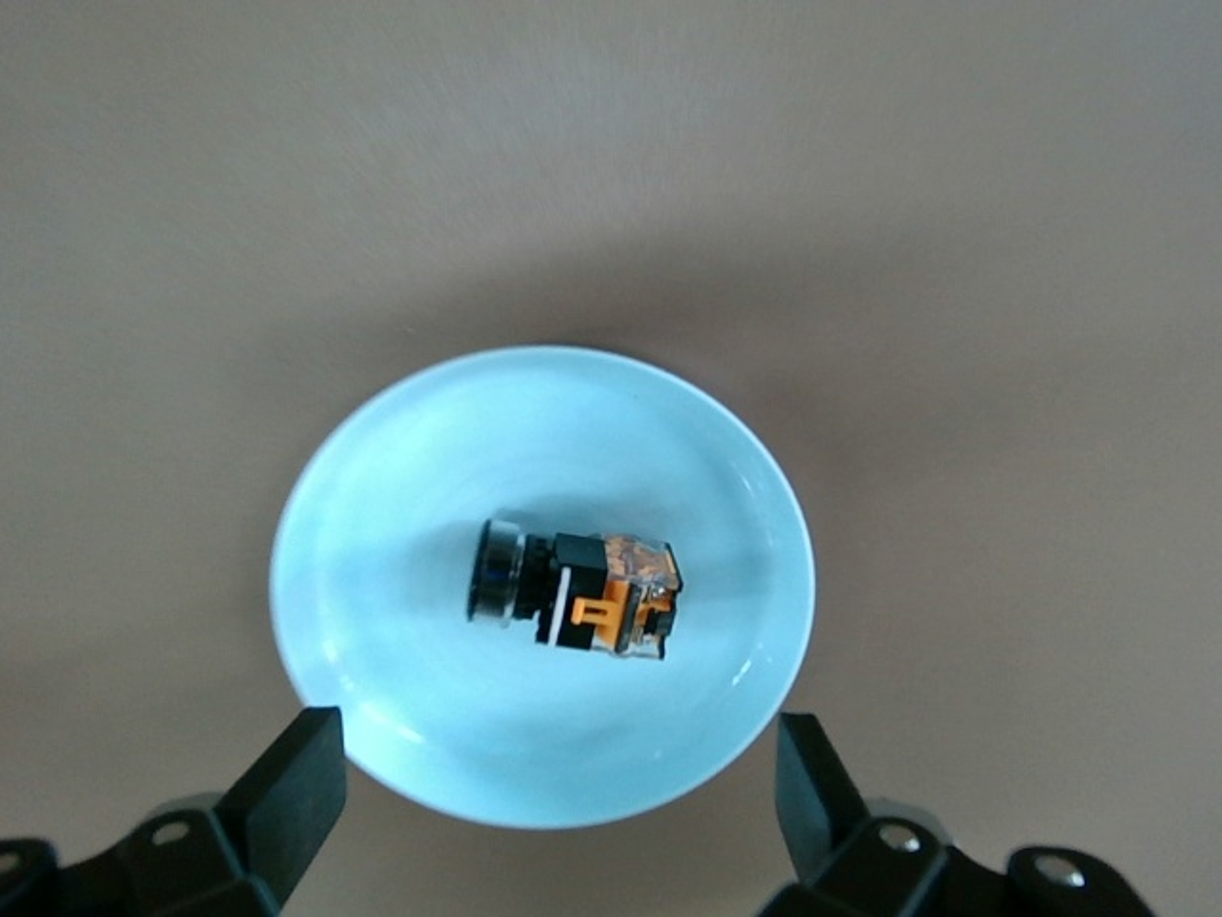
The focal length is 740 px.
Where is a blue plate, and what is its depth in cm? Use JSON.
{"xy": [493, 726], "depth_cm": 29.0}
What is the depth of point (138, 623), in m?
0.27
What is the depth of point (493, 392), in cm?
24.8
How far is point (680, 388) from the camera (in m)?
0.24
